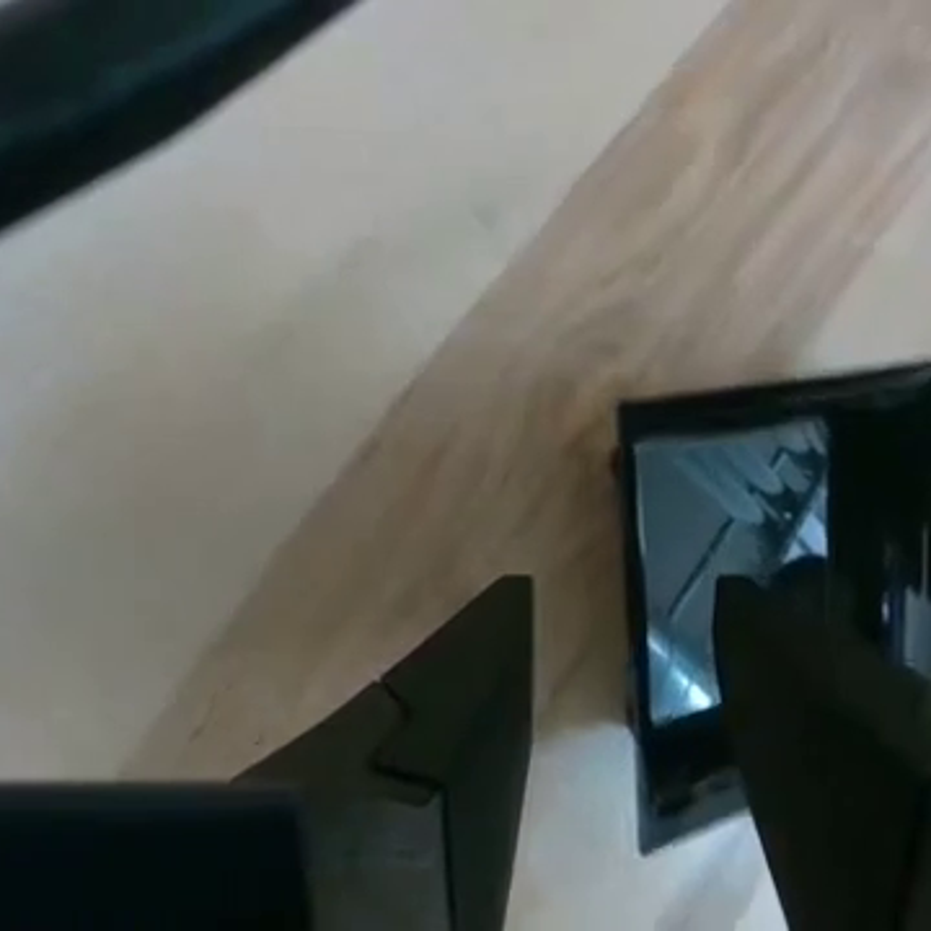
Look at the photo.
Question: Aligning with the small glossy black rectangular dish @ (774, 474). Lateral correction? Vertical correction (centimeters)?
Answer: 2.4 centimetres to the right; 1.1 centimetres up

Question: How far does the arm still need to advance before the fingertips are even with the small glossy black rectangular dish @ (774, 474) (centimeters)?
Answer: 2.4 centimetres

